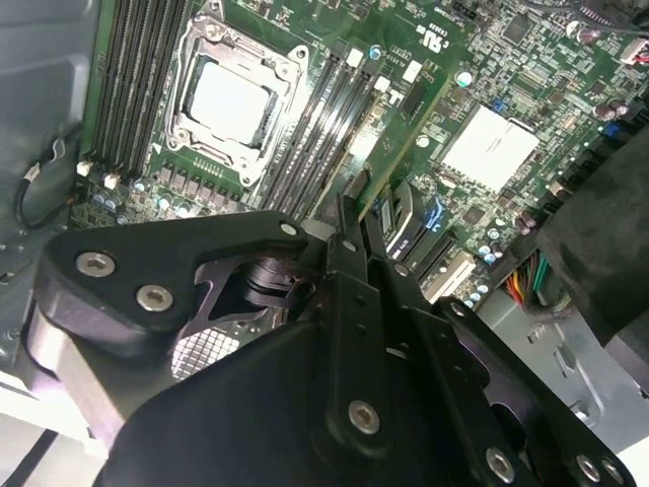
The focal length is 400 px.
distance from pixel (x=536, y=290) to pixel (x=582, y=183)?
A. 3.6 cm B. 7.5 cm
B.
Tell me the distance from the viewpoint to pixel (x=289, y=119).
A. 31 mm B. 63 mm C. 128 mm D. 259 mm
D.
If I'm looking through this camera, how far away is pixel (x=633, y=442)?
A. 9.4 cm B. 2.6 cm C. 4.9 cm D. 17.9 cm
D.
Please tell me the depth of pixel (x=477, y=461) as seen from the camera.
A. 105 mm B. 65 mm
B.
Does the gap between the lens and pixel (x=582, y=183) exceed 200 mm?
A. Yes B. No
A.
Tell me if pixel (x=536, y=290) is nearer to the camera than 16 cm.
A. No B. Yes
A.
